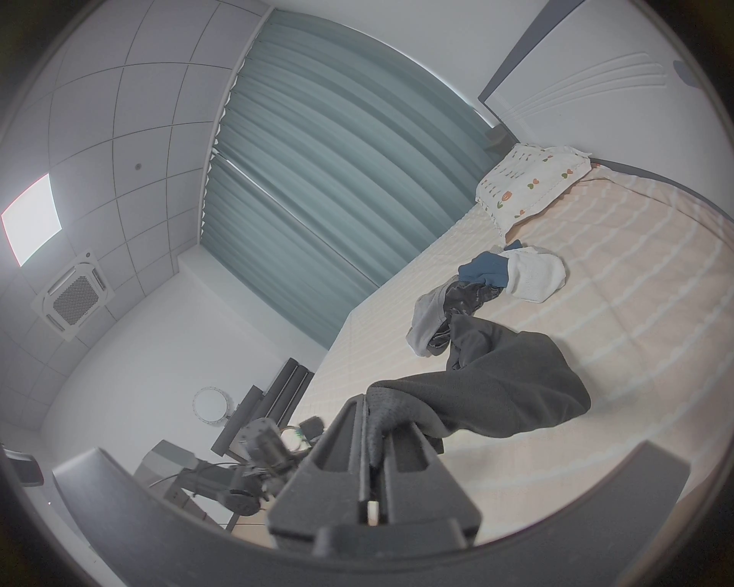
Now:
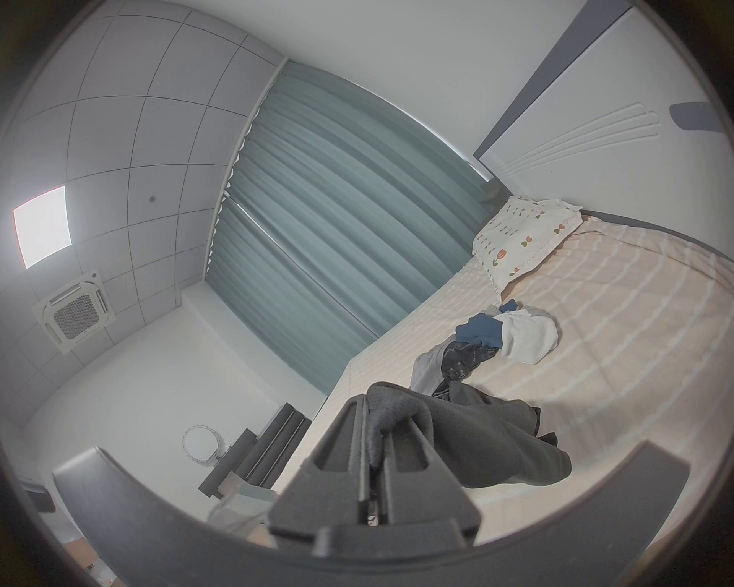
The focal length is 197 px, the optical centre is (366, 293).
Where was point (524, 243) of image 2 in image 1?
[531, 185]
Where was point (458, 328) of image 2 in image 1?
[461, 268]
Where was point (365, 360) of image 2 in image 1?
[365, 310]
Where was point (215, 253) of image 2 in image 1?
[208, 214]
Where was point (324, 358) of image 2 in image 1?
[325, 312]
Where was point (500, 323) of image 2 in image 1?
[506, 259]
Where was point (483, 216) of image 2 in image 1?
[487, 165]
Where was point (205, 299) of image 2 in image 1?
[203, 262]
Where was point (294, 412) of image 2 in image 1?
[298, 366]
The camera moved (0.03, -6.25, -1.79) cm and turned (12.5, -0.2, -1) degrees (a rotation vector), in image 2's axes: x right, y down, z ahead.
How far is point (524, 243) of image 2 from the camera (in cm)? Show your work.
In image 1: (531, 185)
Lens distortion: too large to triangulate
Estimated depth ≈ 58.8 cm
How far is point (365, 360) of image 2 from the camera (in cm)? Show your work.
In image 1: (365, 310)
Lens distortion: small
With the camera's turn undone = (365, 310) rotated by (-12.5, 0.2, 1) degrees = (365, 355)
Disparity in y = 355 − 360 = -5 px, too small to triangulate
Estimated depth ≈ 156.2 cm
